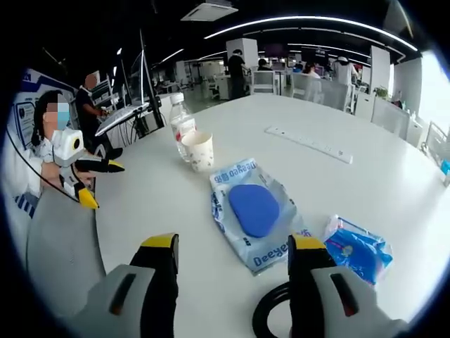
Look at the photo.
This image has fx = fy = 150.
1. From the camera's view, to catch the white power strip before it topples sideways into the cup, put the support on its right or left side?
Left.
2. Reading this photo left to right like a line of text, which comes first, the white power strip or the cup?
The cup.
